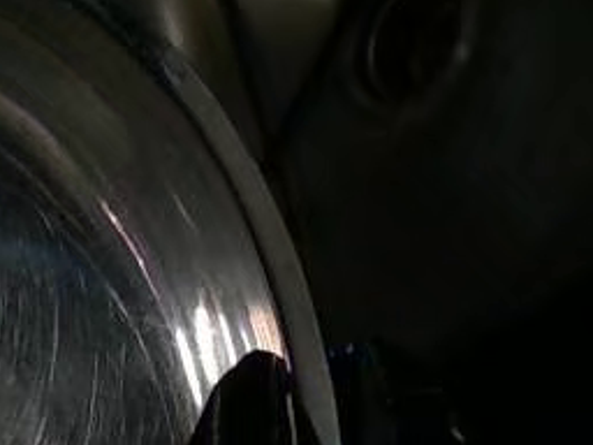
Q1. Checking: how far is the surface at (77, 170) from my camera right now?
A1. about 5.1 inches

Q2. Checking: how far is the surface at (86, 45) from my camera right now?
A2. about 4.8 inches

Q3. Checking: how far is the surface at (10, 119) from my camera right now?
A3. about 5.2 inches

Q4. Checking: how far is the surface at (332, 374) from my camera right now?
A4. about 3.7 inches

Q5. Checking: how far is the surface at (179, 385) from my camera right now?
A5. about 4.6 inches

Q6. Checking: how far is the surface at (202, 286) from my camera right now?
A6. about 4.6 inches

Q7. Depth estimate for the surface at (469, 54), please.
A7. about 18.2 inches

